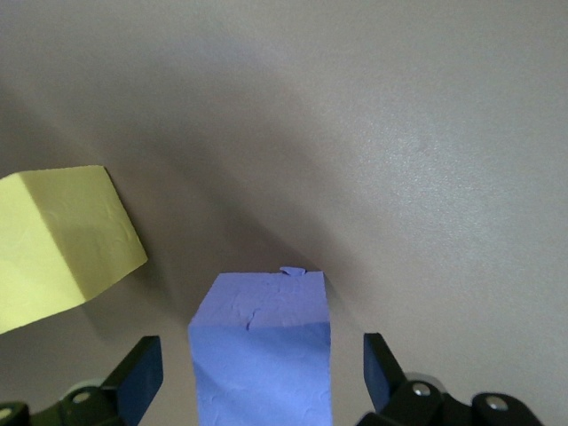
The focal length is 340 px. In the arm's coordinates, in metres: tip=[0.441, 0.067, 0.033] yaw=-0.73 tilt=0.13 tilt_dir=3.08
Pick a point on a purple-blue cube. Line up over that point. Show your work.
Purple-blue cube: at (261, 332)
Spot straight below the gripper: (263, 339)
Gap right in the image ~ 0.004 m
Gap up in the image ~ 0.018 m
Image right, in the arm's axes = (cos(yaw), sin(yaw)) = (cos(-0.73), sin(-0.73)) = (0.745, -0.667)
Image up, in the arm's axes = (-sin(yaw), cos(yaw)) = (0.667, 0.745)
Move = gap right * image right + gap up * image up = 0.004 * (0.745, -0.667) + 0.018 * (0.667, 0.745) = (0.015, 0.011) m
New position = tip + move = (0.441, 0.067) + (0.015, 0.011) = (0.456, 0.078) m
Distance to move = sqrt(0.015**2 + 0.011**2) = 0.019 m
Lined up already (within 0.02 m)? 0.019 < 0.02, so yes
